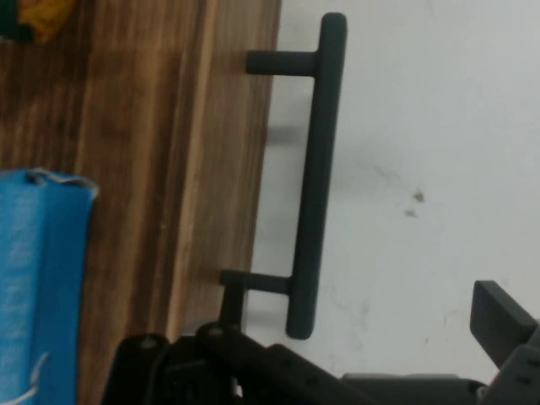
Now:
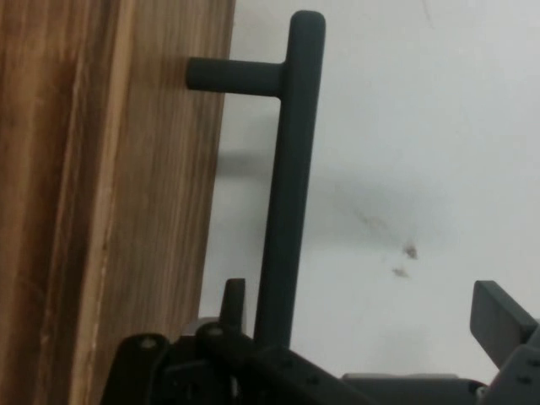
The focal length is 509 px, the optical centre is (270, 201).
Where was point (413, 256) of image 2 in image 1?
[421, 200]
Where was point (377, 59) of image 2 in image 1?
[391, 48]
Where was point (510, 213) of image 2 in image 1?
[497, 165]
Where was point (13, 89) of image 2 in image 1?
[141, 71]
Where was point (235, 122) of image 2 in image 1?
[280, 101]
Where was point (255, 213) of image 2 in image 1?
[296, 171]
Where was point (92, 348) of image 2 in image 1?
[189, 241]
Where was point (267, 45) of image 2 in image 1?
[305, 40]
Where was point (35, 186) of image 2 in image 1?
[156, 132]
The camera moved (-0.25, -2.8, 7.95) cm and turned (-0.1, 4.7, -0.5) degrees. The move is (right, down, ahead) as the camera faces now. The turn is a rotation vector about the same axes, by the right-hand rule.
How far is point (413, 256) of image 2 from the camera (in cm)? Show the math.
Match in image 1: (421, 200)
Lens distortion: small
Without the rotation = (421, 200) rotated by (0.1, -4.7, 0.5) degrees = (377, 200)
Disparity in y = 200 - 256 = -56 px
Pixels from centre = 200 - 201 = -1 px
Depth = (focal length * move down - pixels from centre * move ahead) / disparity = (509 * (-2.8) - (-1) * 7.95) / (-56) = (-1425.2 - (-7.95)) / (-56) = -1417.25 / (-56) = 25.3 cm
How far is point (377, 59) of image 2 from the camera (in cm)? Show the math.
Match in image 1: (391, 48)
Lens distortion: small
Without the rotation = (391, 48) rotated by (0.1, -4.7, 0.5) degrees = (349, 50)
Disparity in x = 349 - 377 = -28 px
Pixels from centre = 349 - 270 = 79 px
Depth = (focal length * move right - pixels from centre * move ahead) / disparity = (509 * (-0.25) - 79 * 7.95) / (-28) = (-127.25 - 628.05) / (-28) = -755.3 / (-28) = 27.0 cm
